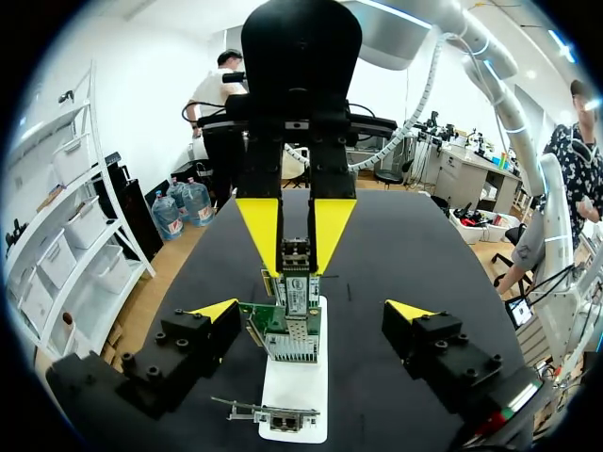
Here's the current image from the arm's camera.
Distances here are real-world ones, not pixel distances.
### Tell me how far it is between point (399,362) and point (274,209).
26.3 cm.

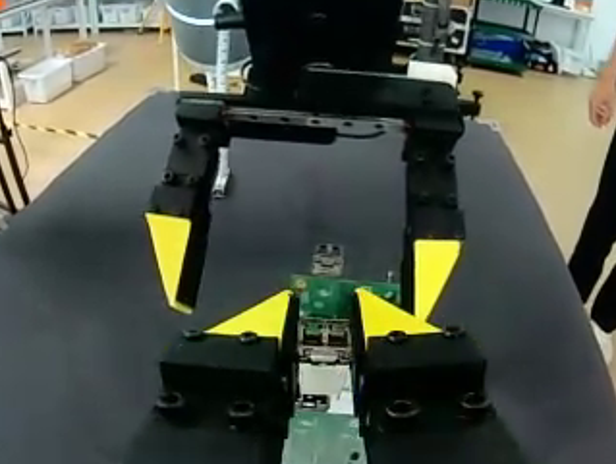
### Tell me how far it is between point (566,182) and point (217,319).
217.6 cm.

